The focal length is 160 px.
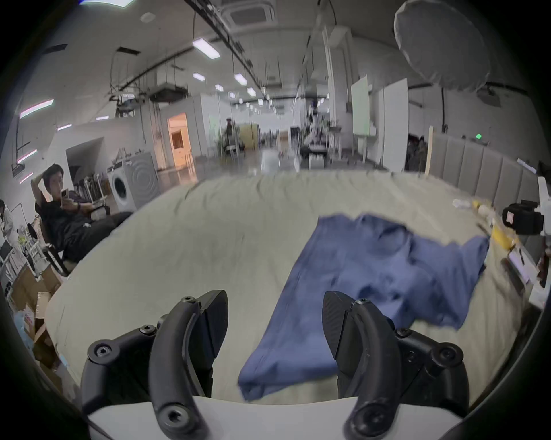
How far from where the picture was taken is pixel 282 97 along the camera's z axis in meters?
5.939

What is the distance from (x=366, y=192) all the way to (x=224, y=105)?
8043 millimetres

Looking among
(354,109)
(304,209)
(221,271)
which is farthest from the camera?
(354,109)

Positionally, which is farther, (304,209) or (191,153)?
(191,153)

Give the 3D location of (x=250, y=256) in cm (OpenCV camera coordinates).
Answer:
(-5.4, 7.8, 34.4)

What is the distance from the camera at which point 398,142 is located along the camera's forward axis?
2.155 m

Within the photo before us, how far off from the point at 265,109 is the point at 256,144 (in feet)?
5.620

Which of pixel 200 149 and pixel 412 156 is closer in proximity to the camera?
pixel 412 156

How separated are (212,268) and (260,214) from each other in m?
0.242

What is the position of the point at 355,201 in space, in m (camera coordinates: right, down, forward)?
(0.289, -0.070, 0.541)

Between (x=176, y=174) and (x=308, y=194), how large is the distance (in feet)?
17.722

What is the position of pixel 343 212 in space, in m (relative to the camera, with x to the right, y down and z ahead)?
(0.211, -0.026, 0.477)

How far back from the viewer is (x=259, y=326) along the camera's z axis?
20.9 centimetres

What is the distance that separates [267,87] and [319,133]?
4.711m

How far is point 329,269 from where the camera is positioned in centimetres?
28.2

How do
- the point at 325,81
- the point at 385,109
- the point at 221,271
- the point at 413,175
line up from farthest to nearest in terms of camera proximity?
the point at 325,81, the point at 385,109, the point at 413,175, the point at 221,271

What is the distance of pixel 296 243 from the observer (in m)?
0.372

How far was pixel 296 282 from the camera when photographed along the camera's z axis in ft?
0.874

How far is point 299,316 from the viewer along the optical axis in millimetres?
212

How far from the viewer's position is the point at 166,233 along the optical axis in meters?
0.451

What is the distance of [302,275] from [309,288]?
31 mm

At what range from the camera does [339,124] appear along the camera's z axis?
15.623ft

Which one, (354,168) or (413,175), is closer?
(413,175)
